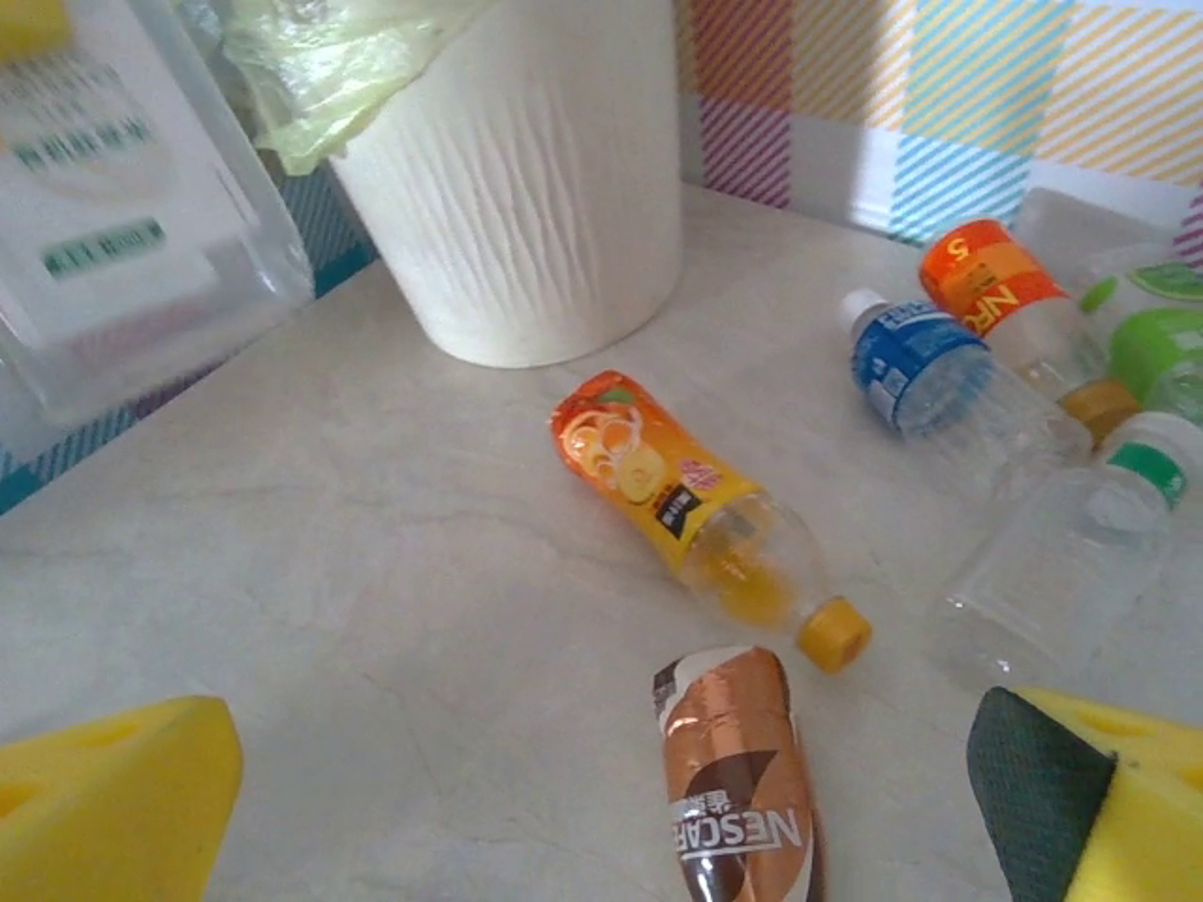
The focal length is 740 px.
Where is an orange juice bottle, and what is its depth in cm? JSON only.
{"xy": [741, 549], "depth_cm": 35.0}
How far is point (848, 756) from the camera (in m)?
0.323
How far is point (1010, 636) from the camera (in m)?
0.292
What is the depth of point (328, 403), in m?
0.557
